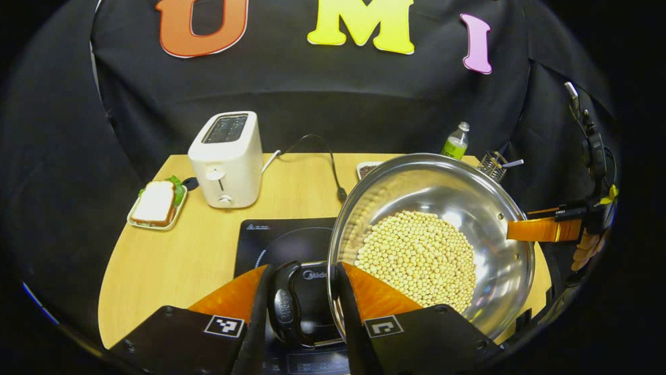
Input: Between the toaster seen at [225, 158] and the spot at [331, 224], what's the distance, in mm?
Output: ~220 millimeters
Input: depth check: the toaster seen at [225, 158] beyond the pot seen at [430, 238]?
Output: yes
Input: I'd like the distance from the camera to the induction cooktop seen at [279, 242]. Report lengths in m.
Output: ~0.324 meters
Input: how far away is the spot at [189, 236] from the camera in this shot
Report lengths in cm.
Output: ~33.4 centimeters
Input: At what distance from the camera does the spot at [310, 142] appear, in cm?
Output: ~66.0 centimeters
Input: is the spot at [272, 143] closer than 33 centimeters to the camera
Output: no
